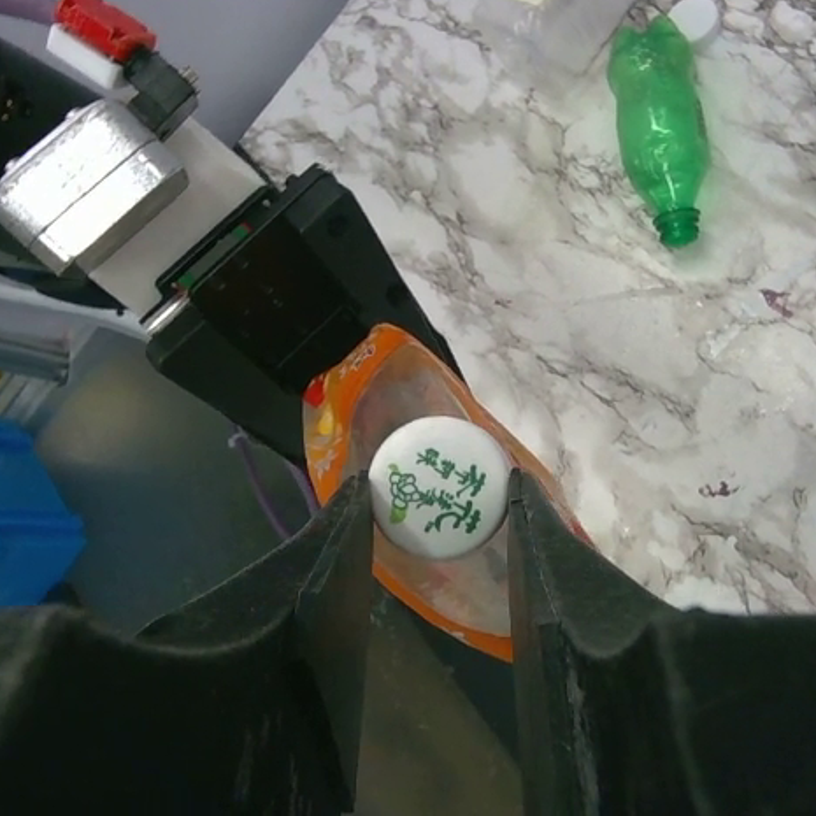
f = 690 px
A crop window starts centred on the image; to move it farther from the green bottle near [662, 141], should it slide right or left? left
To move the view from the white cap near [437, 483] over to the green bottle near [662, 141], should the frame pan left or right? right
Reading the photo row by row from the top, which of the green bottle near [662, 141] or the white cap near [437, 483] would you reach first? the green bottle
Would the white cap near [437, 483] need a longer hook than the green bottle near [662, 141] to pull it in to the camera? no
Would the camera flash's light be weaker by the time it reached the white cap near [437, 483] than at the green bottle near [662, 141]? no
